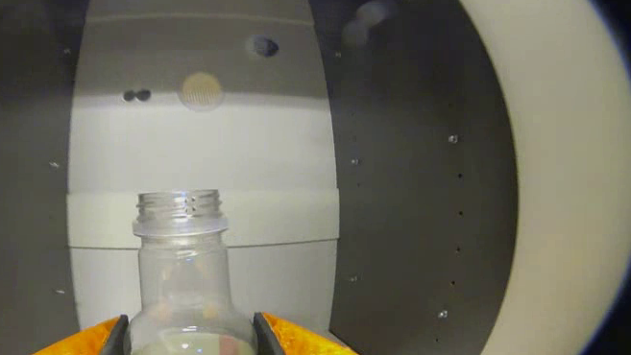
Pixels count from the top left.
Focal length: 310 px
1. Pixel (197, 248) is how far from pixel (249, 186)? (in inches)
About 10.3 in.
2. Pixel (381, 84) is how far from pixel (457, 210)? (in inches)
About 6.4 in.
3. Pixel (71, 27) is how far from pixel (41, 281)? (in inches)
About 13.4 in.
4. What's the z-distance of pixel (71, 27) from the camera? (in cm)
Close to 24.0 cm.
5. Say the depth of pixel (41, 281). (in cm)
Maybe 18.2 cm.
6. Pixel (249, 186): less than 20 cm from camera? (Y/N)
N.
